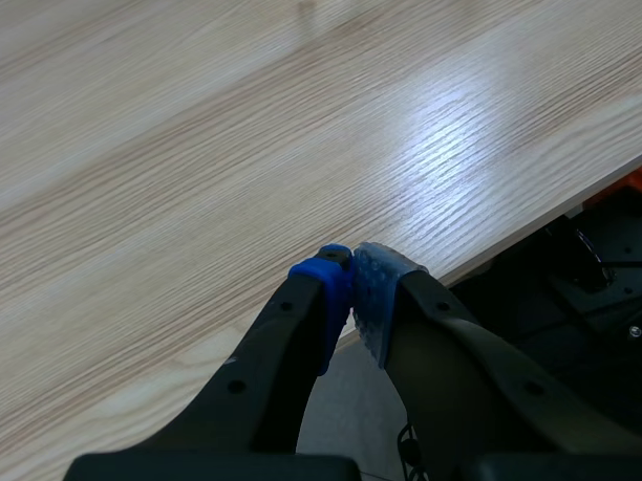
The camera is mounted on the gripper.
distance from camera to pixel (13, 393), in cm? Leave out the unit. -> 21.7
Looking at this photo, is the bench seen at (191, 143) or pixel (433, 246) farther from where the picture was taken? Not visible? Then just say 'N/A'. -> bench seen at (191, 143)
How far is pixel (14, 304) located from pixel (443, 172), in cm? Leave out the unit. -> 26.4
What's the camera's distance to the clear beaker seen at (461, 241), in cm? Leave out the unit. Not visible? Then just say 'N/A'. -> N/A
